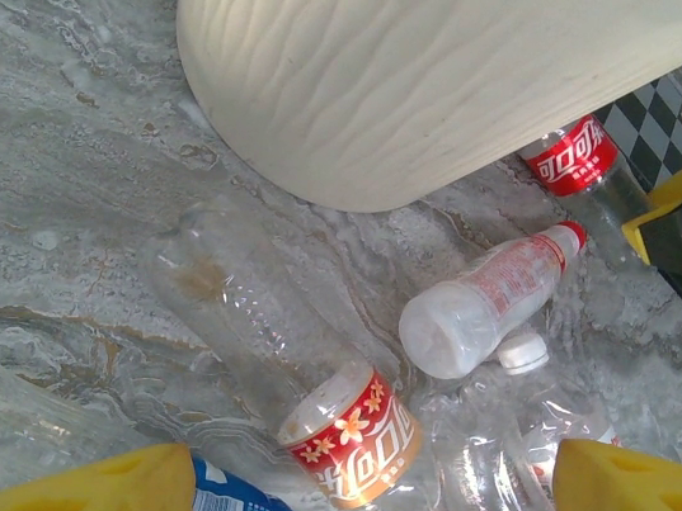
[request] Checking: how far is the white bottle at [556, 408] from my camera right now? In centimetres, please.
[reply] The white bottle at [556, 408] sits 34.9 cm from the camera.
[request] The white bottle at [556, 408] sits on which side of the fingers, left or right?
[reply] The white bottle at [556, 408] lies to the gripper's right.
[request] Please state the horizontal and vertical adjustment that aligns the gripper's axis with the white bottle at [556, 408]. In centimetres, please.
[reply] The sideways and vertical offset from the gripper's axis to the white bottle at [556, 408] is 13.1 cm to the right and 15.9 cm down.
